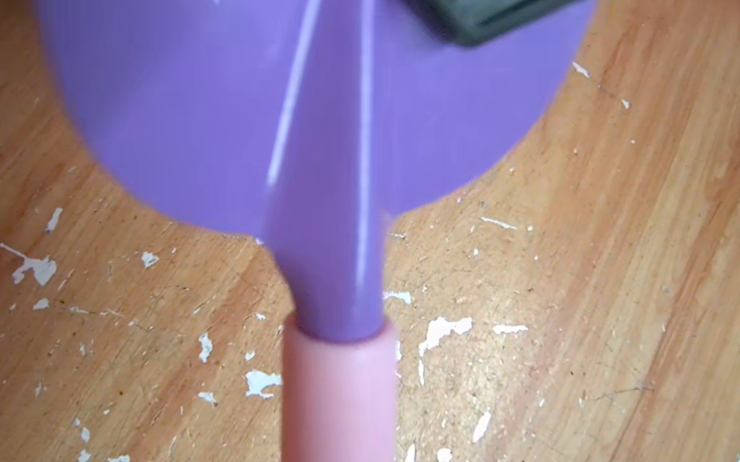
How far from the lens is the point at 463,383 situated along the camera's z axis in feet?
0.826

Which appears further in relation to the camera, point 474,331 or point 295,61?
point 474,331

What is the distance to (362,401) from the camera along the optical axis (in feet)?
0.236

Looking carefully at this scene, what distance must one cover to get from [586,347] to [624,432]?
0.149 ft

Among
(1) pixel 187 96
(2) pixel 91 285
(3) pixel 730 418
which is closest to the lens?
(1) pixel 187 96

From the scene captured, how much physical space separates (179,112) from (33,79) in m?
0.204

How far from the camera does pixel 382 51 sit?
61 mm

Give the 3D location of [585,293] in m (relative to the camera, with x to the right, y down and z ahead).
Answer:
(0.114, 0.031, 0.280)

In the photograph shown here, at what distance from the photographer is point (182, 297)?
8.58 inches

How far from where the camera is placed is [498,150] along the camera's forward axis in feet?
0.267

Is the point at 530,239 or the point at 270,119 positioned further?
the point at 530,239

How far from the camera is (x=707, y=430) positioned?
29.1 centimetres

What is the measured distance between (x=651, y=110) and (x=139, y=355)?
0.310 meters

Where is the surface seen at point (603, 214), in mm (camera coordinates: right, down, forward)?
(129, -9, 290)

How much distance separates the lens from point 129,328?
8.26 inches

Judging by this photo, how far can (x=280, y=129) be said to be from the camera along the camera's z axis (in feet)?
0.205

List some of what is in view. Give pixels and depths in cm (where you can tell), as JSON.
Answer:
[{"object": "glossy purple blade", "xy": [229, 13], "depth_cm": 5.4}, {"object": "smooth pink handle", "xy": [334, 390]}]

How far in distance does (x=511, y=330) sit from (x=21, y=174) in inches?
9.49
